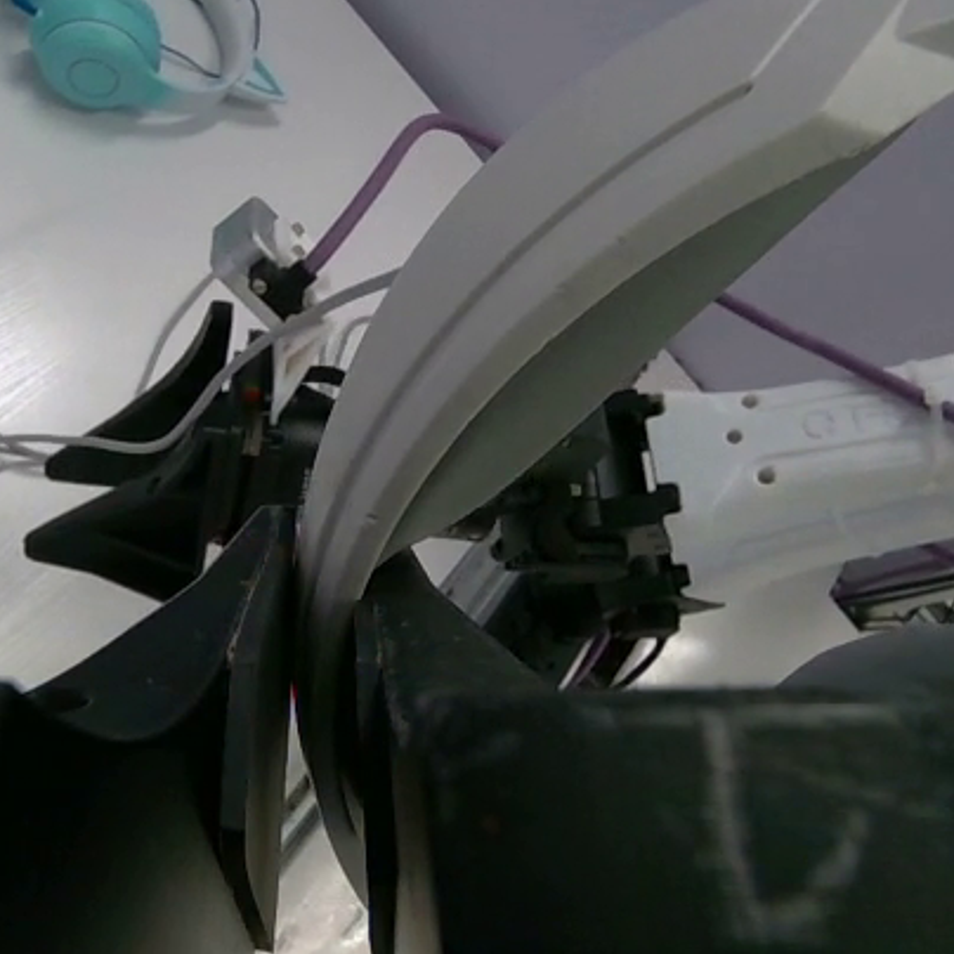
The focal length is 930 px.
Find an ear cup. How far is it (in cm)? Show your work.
Pixel: (95, 34)
Edges: (31, 41), (159, 41)
Span in the image = 159 − 31 = 128 px
Actual span ≈ 8.2 cm
Depth = focal length × actual span ÷ span in the image = 930 × 8.2 ÷ 128 = 59.6 cm
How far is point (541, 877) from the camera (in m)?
0.030
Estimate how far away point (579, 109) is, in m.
0.096
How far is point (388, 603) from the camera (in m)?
0.100
